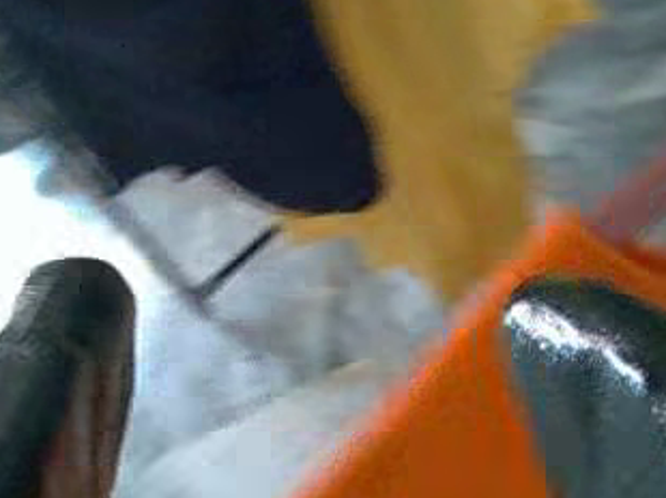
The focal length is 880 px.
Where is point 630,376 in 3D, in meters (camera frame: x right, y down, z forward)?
(0.025, 0.011, 0.075)

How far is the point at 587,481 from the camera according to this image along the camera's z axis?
0.081 m

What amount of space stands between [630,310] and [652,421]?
1.7 cm

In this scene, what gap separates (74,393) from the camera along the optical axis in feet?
0.235

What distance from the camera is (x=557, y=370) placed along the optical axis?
0.290 feet

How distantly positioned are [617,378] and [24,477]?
0.050m

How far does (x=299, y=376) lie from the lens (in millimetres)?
1045

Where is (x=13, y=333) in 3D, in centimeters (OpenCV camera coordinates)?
(-3.0, 0.8, 7.9)

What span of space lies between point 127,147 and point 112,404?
747mm

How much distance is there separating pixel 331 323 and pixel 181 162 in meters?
0.347

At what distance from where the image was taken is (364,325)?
3.454 ft

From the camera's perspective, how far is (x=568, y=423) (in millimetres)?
86

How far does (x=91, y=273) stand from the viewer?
0.094 metres

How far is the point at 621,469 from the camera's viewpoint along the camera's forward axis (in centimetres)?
7.5

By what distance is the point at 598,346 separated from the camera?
8.2cm

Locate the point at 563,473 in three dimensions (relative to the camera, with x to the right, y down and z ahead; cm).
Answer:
(2.3, 2.2, 8.6)
